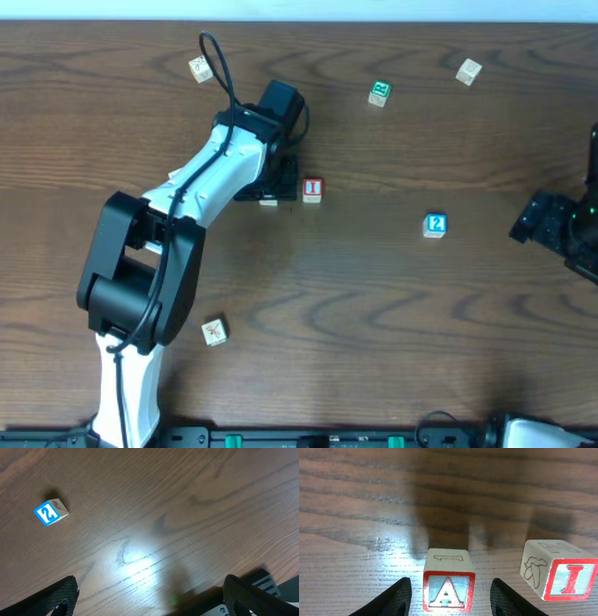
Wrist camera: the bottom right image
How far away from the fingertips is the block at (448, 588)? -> about 0.4 in
